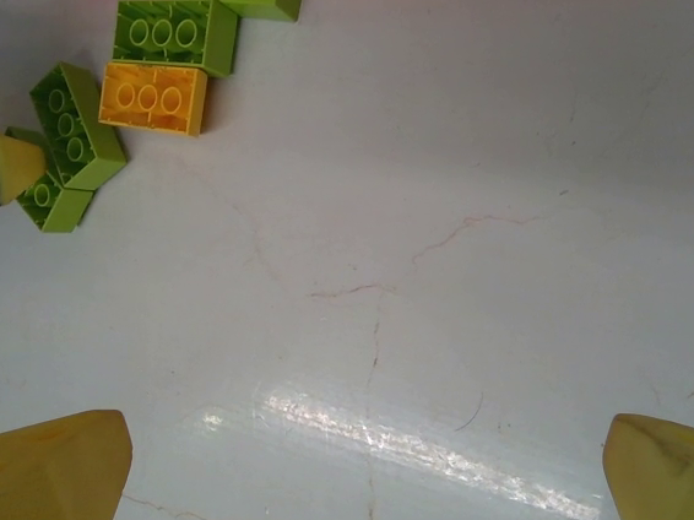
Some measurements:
Work out how much farther point (x=205, y=17) lies from the camera than point (x=551, y=274) does. Answer in inches.

2.0 in

How far is point (x=413, y=55) away from point (x=301, y=91) (inches)?

2.2 in

Is point (x=301, y=91) nearer the camera than point (x=148, y=478), or is it the reverse?

point (x=301, y=91)

Find the real distance, not the image one, between point (x=205, y=17) and point (x=551, y=274). Answer in inches.

7.9 in

How far are point (x=148, y=478) and point (x=364, y=465) from each other (inches)?

5.7 in

Need the farther of point (x=364, y=465) and point (x=575, y=402) from the camera.

point (x=364, y=465)

Point (x=413, y=55) is how far from the camera (inches)?

8.2 in

